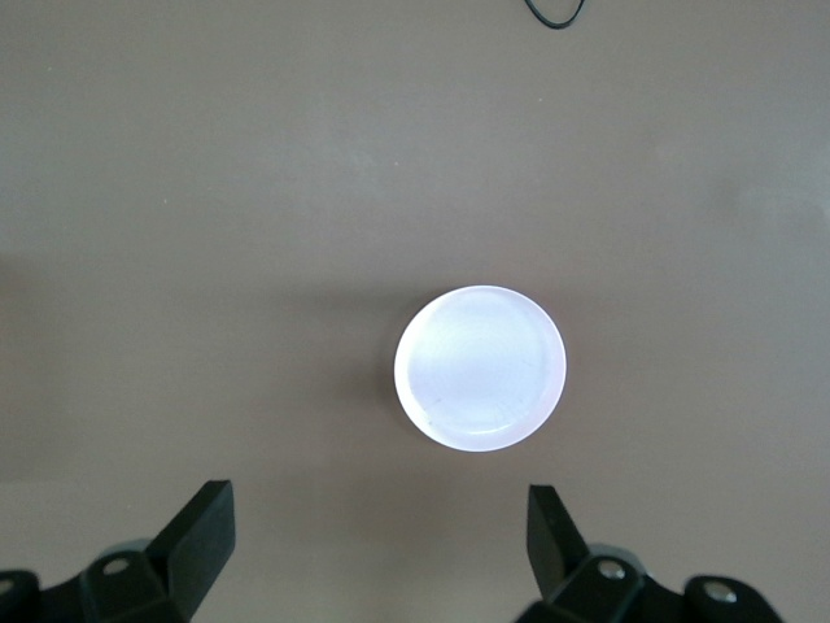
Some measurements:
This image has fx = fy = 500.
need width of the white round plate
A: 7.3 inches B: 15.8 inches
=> A
